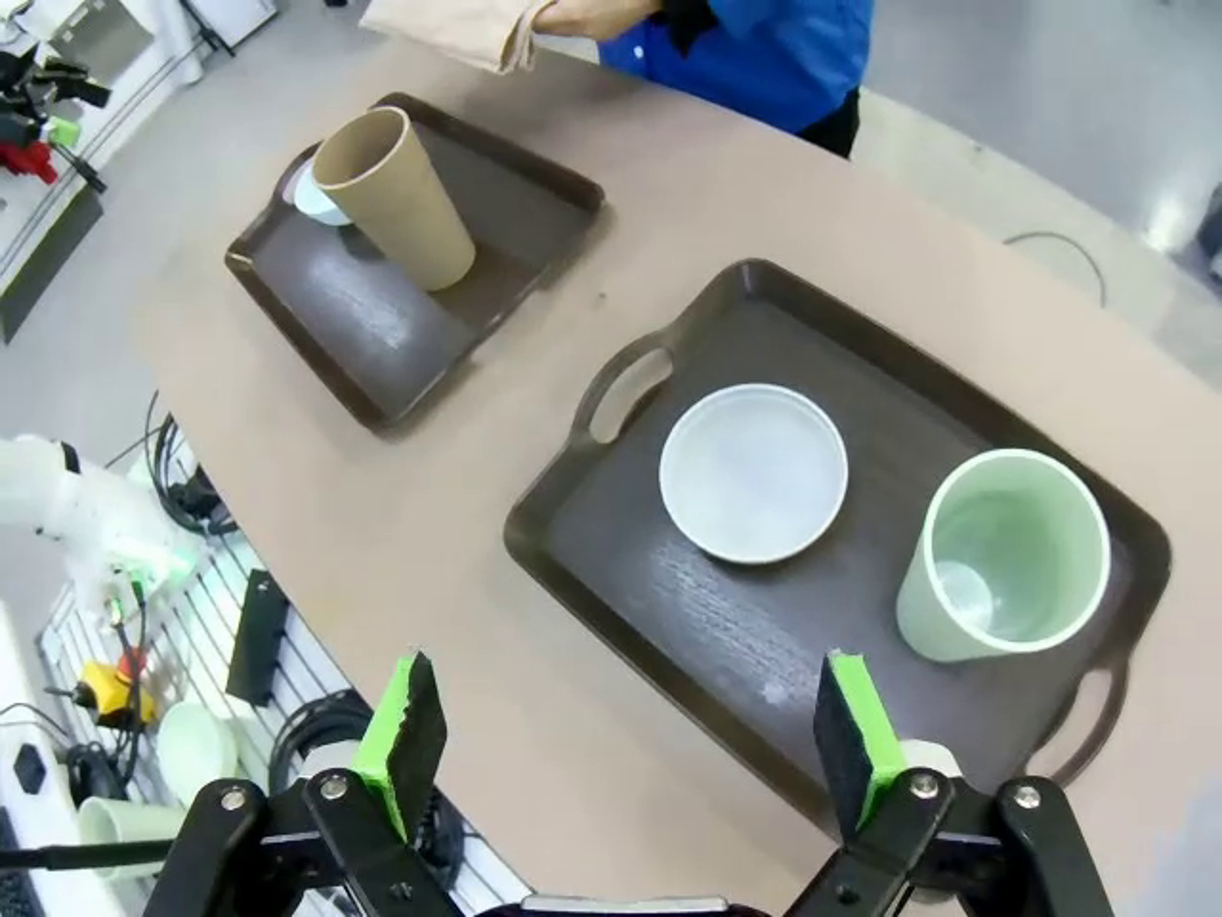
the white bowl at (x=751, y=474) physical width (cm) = 11.5
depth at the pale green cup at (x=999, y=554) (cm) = 36.1
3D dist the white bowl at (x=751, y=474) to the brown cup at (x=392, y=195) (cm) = 33.1
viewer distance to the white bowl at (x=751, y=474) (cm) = 44.7
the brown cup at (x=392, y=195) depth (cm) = 47.0
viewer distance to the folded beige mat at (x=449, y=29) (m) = 0.512
